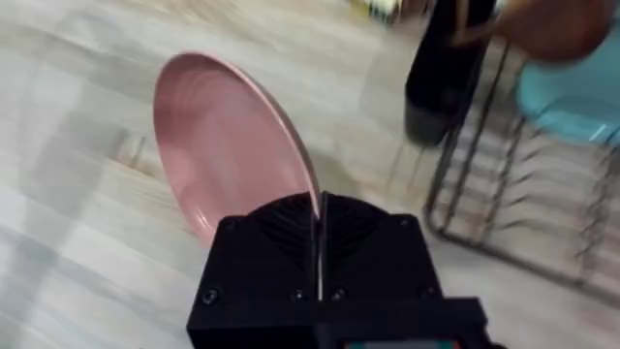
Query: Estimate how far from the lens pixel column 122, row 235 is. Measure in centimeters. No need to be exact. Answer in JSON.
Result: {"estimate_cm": 46}
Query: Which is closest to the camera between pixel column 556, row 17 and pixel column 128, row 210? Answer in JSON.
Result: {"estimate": "pixel column 556, row 17"}
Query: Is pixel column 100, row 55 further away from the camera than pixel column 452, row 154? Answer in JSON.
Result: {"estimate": true}
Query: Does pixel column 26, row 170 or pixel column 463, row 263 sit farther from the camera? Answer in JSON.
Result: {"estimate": "pixel column 26, row 170"}
